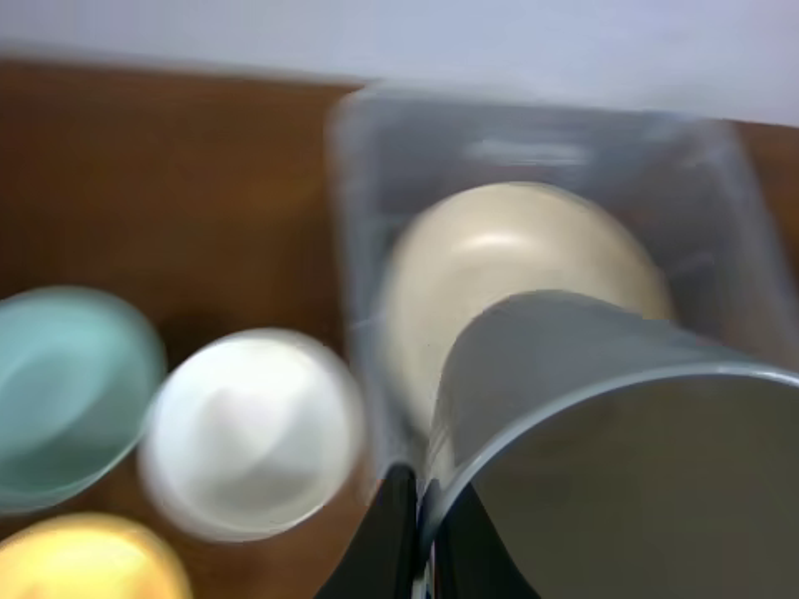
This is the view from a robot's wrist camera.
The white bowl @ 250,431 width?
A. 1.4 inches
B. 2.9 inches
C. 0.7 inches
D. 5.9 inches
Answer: D
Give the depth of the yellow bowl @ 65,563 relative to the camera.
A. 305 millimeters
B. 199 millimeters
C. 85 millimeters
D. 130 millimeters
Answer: A
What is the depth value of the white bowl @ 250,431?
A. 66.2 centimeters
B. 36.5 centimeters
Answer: B
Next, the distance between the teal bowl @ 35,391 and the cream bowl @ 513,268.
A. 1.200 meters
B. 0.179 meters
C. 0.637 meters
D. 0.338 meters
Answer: D
